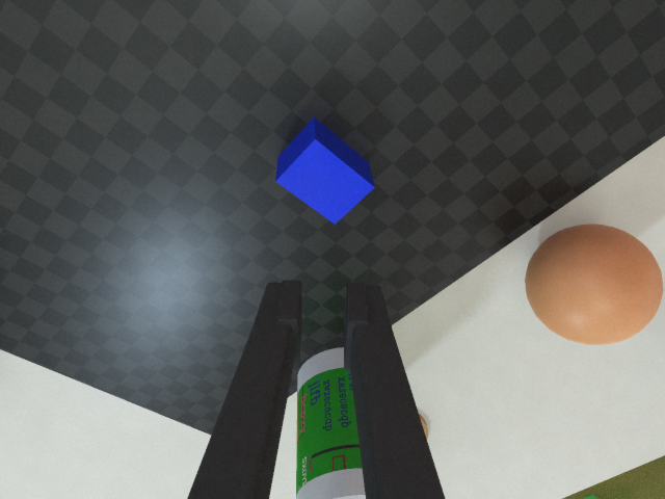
Prompt: Length of the straight line joining the surface at (454, 348) and the ball at (593, 284)?
Response: approx. 11.2cm

Prompt: Length of the straight line joining the bottle at (327, 430) and the block at (324, 172)?
Response: approx. 13.8cm

Prompt: Length of the straight line joining the surface at (508, 291) and the surface at (121, 260)?
Response: approx. 20.8cm

Prompt: Length of the straight line joining the surface at (42, 175) and the surface at (390, 75)?
Response: approx. 15.5cm

Prompt: Length of the straight line joining the surface at (203, 63) and the surface at (350, 389)?
Response: approx. 18.0cm

Prompt: Tell me the distance from the camera to the block at (324, 172).
Response: approx. 18.5cm

